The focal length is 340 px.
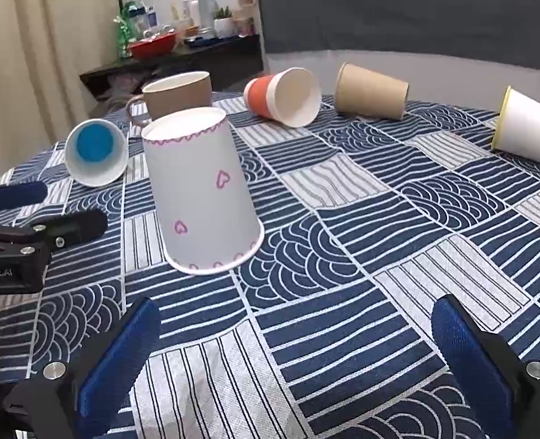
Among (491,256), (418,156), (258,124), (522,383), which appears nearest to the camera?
(522,383)

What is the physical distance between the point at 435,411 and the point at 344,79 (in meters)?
0.375

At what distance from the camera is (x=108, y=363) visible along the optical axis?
0.079 m

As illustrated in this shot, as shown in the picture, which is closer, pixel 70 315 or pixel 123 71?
pixel 70 315

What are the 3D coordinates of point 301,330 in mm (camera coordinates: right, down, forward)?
(16, 59, 174)

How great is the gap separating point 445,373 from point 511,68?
3.165ft

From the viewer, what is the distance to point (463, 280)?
0.597ft

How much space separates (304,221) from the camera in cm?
25.3

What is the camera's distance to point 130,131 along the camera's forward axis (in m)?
0.489

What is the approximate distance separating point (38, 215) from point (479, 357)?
15.60 inches

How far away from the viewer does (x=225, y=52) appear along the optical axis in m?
0.949

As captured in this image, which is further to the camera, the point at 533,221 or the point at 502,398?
the point at 533,221

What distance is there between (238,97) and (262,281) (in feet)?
1.446

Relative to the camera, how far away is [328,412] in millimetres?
133

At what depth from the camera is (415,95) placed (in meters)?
0.908

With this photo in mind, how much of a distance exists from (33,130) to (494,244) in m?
1.382

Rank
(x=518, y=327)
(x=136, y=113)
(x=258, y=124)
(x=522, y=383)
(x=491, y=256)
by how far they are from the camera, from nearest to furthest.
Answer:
(x=522, y=383)
(x=518, y=327)
(x=491, y=256)
(x=258, y=124)
(x=136, y=113)

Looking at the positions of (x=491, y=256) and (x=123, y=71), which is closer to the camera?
(x=491, y=256)

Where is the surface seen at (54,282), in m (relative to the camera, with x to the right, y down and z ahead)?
(-0.171, 0.051, 0.227)

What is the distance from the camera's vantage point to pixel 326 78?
3.373ft

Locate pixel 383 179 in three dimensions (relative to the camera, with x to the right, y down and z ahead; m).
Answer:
(0.102, -0.036, 0.291)

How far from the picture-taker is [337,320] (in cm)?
17.6

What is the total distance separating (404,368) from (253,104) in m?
0.378
